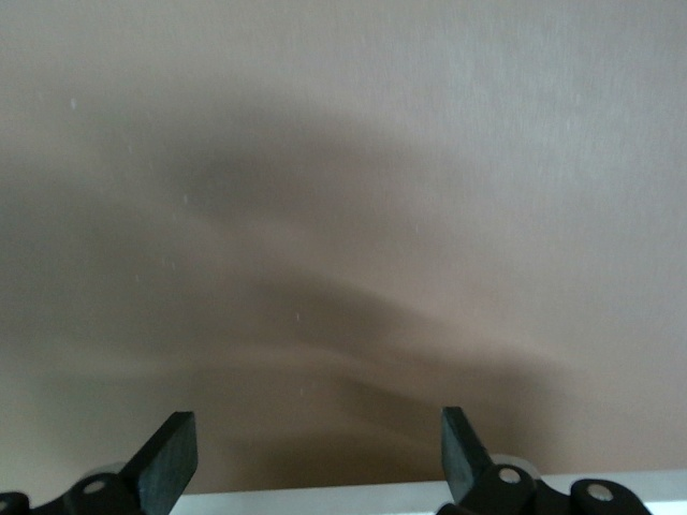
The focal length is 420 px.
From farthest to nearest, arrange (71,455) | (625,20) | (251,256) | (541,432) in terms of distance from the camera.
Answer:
(71,455) → (541,432) → (251,256) → (625,20)

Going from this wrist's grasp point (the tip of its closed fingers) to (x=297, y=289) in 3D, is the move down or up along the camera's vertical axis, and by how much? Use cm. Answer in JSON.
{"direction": "up", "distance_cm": 4.9}

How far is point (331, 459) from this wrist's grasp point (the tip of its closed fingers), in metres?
0.098

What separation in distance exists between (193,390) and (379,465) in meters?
0.116

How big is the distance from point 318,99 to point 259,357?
0.134 metres

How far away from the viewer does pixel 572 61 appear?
0.161m

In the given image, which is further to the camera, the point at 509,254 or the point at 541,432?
the point at 541,432

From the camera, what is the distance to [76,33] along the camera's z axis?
174 millimetres

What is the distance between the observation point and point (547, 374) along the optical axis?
212 mm

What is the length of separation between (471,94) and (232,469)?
0.810ft

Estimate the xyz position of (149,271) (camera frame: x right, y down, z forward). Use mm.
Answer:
(-100, 5, 211)

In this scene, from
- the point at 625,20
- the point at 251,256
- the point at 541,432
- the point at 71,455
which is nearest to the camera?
the point at 625,20

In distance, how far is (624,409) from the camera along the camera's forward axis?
0.707ft

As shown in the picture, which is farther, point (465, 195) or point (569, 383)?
point (569, 383)

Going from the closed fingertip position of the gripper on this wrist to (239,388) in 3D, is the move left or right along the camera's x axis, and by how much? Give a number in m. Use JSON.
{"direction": "left", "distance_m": 0.050}

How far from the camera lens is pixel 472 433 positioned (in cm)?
12.9

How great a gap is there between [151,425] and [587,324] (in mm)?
248

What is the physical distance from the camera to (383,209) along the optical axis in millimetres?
189

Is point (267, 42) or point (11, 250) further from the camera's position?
point (11, 250)

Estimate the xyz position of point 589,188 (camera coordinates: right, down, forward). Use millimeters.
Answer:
(105, -32, 178)

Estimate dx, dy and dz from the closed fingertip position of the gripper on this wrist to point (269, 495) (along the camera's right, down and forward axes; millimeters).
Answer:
(-21, 33, 4)

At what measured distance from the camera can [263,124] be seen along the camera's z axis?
0.180m

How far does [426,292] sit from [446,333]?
25mm

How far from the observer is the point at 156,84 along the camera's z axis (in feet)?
0.585

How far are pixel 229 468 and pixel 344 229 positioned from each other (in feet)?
0.561

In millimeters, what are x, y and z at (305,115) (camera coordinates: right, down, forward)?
(-18, -63, 177)

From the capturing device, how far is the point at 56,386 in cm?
24.3
